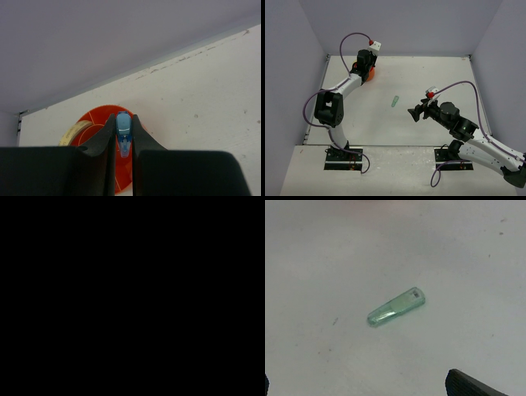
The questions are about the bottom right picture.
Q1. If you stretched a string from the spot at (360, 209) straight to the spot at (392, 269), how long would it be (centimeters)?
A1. 14.6

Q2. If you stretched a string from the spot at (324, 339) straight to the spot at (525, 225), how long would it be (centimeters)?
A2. 34.7

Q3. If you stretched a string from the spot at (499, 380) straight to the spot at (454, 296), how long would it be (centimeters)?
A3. 12.8

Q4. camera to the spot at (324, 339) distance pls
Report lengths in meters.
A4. 0.411

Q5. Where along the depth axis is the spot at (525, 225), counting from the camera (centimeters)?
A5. 50.1

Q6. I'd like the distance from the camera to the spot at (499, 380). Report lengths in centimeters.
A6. 37.1

